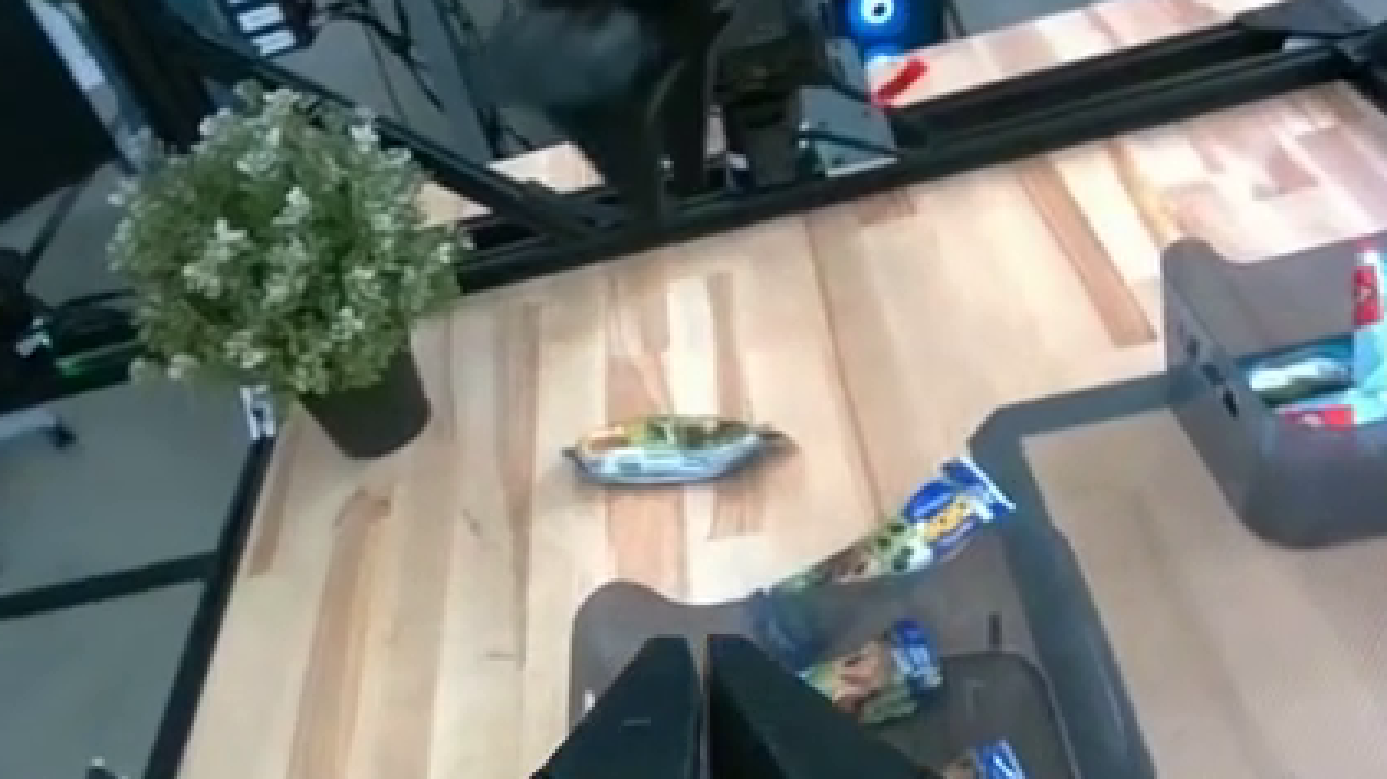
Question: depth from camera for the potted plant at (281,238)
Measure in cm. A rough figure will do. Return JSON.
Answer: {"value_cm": 54}

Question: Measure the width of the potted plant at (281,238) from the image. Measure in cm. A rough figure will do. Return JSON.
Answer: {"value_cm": 18}

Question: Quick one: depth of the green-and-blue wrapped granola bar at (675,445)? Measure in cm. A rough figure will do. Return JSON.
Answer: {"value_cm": 59}

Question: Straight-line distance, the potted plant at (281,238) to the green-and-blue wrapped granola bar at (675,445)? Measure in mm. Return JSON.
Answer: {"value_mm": 231}

